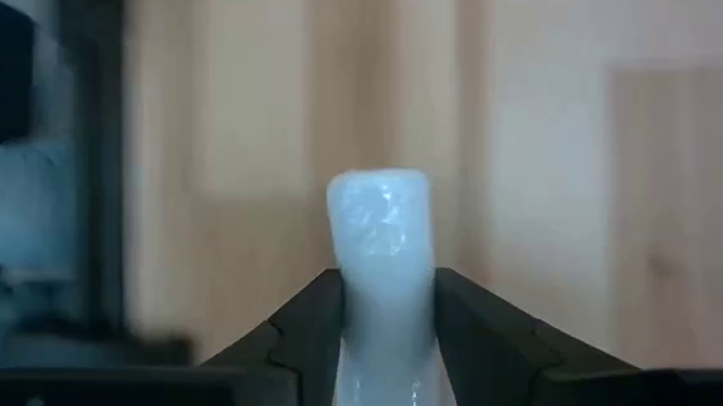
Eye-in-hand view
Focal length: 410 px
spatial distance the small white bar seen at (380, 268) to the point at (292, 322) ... 0.032 m
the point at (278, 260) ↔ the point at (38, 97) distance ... 0.092 m
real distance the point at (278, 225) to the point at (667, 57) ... 0.126 m
